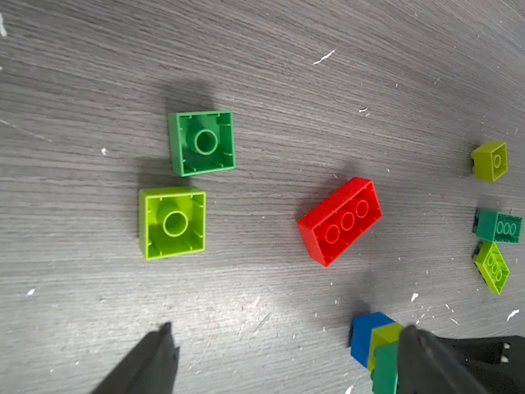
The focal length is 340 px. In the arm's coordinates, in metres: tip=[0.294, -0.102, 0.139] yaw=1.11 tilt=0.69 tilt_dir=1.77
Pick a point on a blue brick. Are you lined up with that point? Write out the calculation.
Blue brick: at (370, 321)
Going straight down, the gripper lands at: (175, 249)
Error right in the picture ≈ 0.164 m
Error up in the picture ≈ -0.090 m
Picture right, in the arm's axes = (cos(yaw), sin(yaw)) = (cos(1.11), sin(1.11)) = (0.445, 0.896)
Picture up, in the arm's axes = (-sin(yaw), cos(yaw)) = (-0.896, 0.445)
Move = error right × picture right + error up × picture up = 0.164 × (0.445, 0.896) + (-0.090) × (-0.896, 0.445) = (0.154, 0.107) m
Target = tip + move = (0.294, -0.102) + (0.154, 0.107) = (0.448, 0.005) m
Length of the move = √(0.154² + 0.107²) = 0.188 m
Lined up (within 0.02 m)? 0.188 ≥ 0.02, so no
